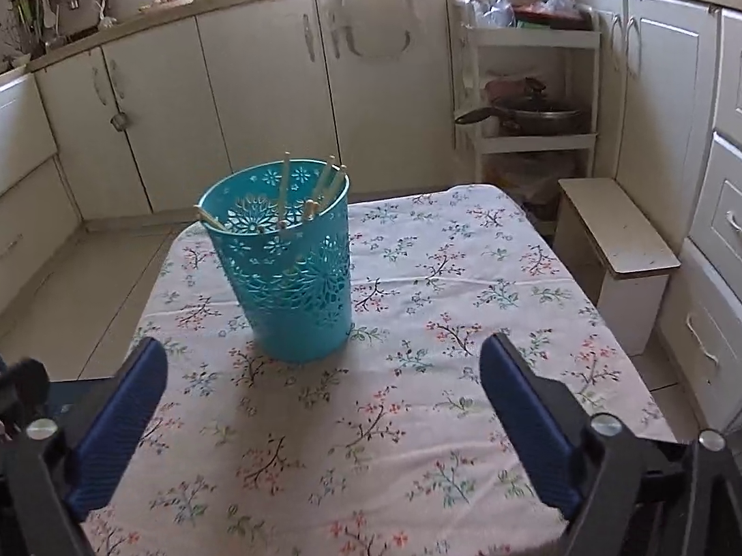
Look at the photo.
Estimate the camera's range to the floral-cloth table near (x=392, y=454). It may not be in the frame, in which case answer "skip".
11.5 inches or so.
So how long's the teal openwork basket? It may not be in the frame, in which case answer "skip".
Roughly 7.7 inches.
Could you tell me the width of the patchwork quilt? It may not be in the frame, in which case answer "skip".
skip
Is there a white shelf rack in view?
Yes
